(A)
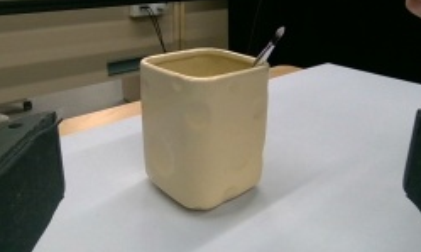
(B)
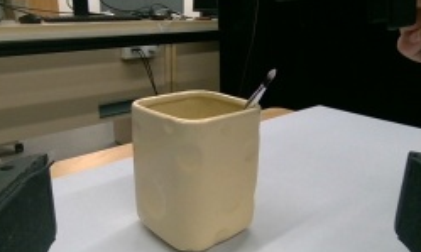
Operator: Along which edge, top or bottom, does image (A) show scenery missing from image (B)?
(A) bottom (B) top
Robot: A
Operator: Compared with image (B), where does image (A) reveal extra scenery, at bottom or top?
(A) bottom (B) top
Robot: A
